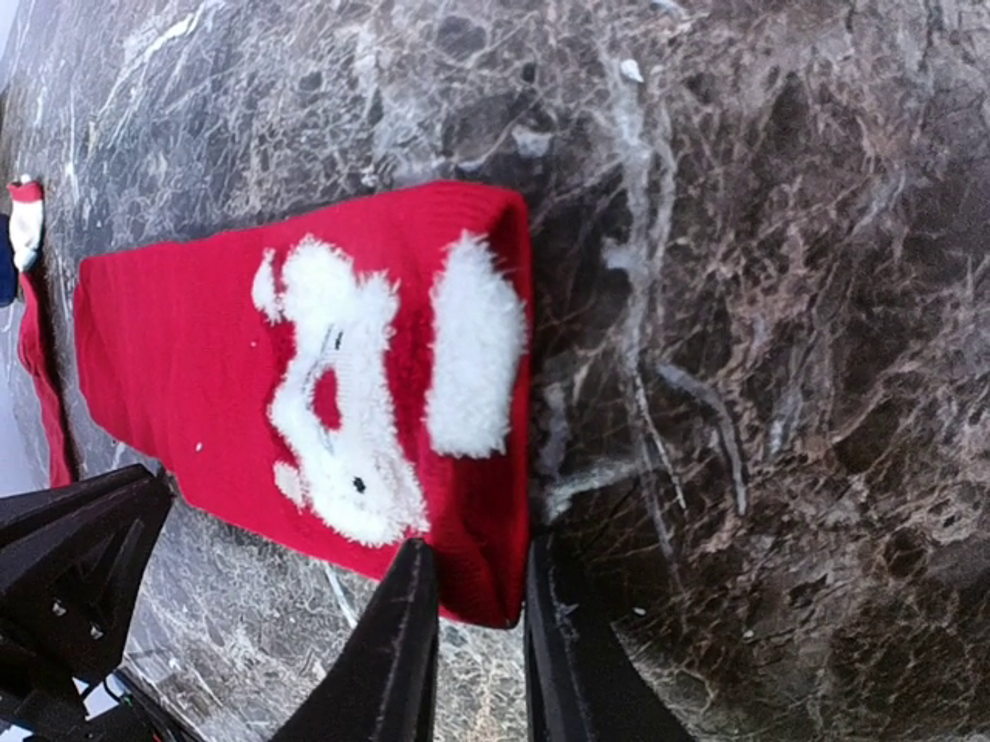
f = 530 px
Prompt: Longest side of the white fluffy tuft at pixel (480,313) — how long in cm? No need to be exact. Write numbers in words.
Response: four centimetres

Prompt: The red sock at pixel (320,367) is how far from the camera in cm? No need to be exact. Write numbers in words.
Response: eleven centimetres

